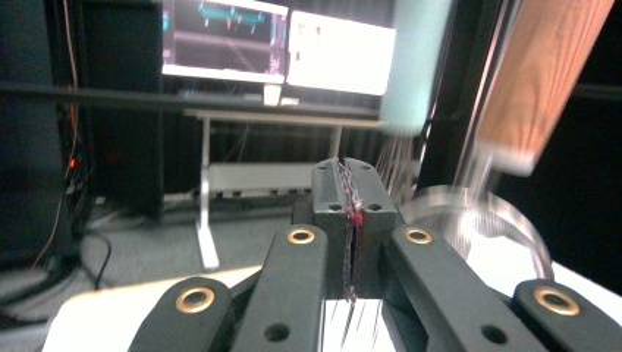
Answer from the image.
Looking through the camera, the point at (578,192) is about 1.135 meters away.
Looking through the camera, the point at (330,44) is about 1.653 meters away.
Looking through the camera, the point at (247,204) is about 2.183 meters away.
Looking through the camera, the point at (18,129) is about 1.055 meters away.
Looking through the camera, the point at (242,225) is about 1.918 meters away.
